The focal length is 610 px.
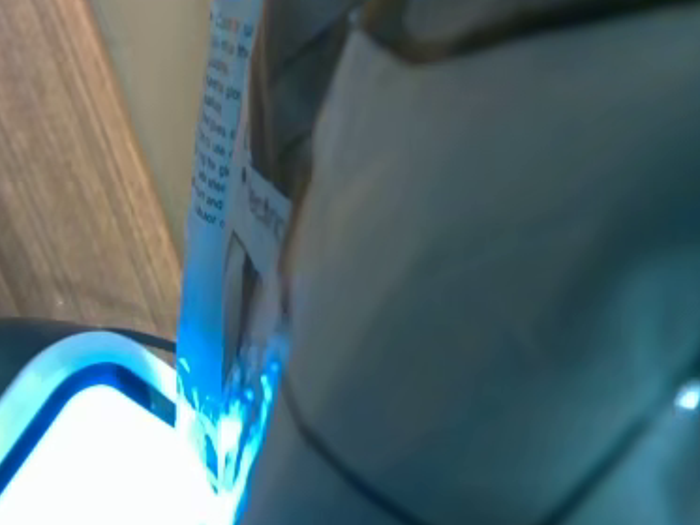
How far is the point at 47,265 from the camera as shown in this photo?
242 mm

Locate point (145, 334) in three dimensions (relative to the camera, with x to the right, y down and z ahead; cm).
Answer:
(-9.9, 3.5, 28.7)

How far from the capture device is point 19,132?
0.23m

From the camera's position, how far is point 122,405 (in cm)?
16.2

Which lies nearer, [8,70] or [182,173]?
[8,70]

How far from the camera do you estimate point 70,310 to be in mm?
250

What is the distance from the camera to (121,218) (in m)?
0.28

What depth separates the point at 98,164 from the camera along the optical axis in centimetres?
27.1

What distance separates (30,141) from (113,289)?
0.242 feet

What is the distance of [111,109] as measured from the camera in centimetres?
28.1

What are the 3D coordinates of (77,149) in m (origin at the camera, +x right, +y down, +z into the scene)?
(-0.120, -0.050, 0.261)

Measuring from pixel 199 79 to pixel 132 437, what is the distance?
167mm

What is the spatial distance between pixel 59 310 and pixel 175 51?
12.4cm

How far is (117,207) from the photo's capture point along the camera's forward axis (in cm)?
28.0

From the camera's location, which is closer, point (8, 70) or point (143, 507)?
point (143, 507)

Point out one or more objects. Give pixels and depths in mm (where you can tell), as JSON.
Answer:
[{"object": "packet", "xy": [558, 280]}, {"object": "scanner", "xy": [68, 477], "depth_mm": 153}]

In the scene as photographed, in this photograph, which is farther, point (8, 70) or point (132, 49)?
point (132, 49)

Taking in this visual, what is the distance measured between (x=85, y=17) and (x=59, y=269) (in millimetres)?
116
